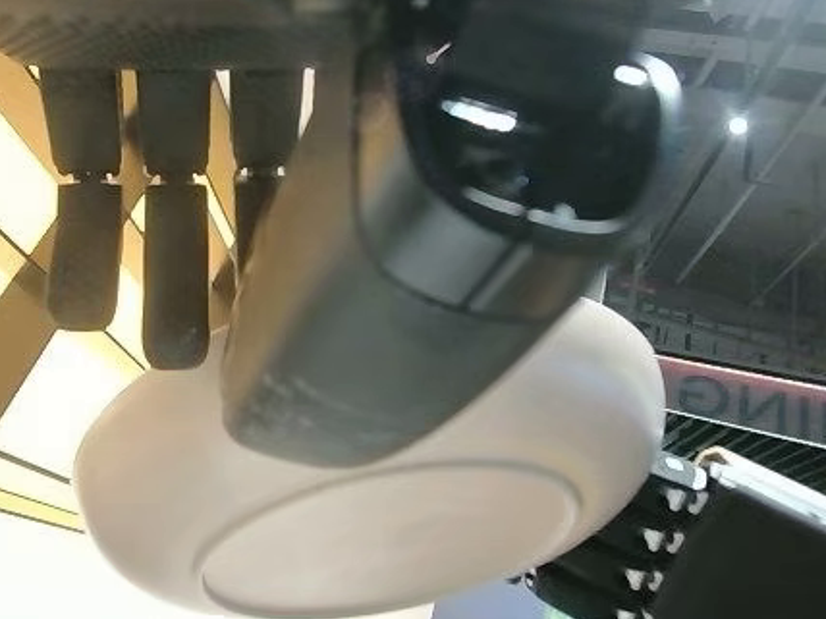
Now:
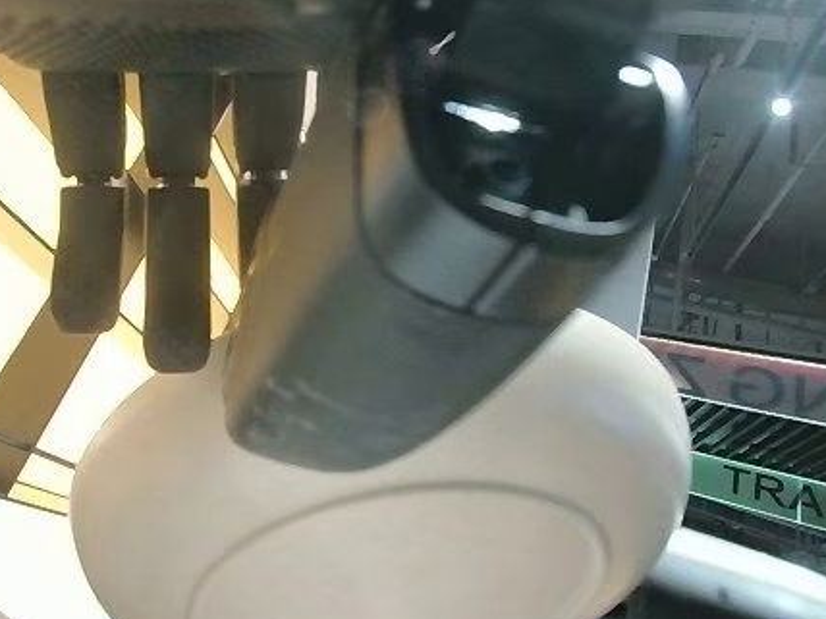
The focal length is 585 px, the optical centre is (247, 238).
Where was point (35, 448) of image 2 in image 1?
out of view
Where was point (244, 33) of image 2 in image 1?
on the gripper
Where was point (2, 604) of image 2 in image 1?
out of view
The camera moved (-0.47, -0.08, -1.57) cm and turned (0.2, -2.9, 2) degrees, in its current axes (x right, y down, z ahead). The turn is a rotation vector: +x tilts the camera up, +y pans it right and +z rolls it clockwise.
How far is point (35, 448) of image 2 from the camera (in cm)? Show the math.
Same point in image 1: out of view, so can't triangulate
Depth by eye ≈ 86.4 cm
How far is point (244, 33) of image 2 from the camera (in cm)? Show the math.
Same point in image 1: it moves with the camera, so can't triangulate
Depth by eye ≈ 6.8 cm
